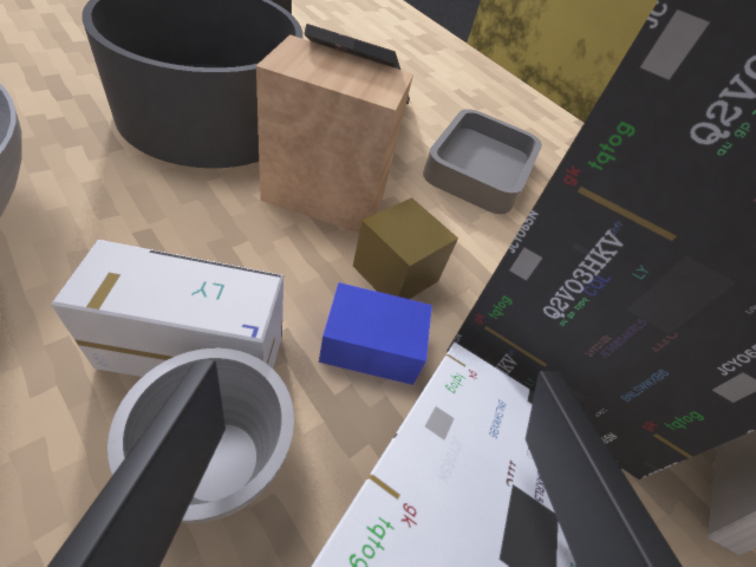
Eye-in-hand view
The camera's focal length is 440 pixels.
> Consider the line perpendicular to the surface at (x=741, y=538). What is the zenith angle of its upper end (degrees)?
90
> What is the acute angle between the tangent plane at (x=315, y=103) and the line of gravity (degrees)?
0
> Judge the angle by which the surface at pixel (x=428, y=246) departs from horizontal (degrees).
1
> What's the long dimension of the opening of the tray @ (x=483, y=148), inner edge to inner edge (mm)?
67
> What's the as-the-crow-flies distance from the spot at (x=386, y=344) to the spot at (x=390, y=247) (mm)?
42
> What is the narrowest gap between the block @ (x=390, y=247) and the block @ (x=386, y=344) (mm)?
9
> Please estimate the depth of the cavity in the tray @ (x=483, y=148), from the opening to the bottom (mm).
12
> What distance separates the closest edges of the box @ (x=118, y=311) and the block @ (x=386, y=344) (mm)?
17
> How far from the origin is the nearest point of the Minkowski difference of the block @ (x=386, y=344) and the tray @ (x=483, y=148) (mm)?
101
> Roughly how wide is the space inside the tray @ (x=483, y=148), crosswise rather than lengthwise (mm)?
51
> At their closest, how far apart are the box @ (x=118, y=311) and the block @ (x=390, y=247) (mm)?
50
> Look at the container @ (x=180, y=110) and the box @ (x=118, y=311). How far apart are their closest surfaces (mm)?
94
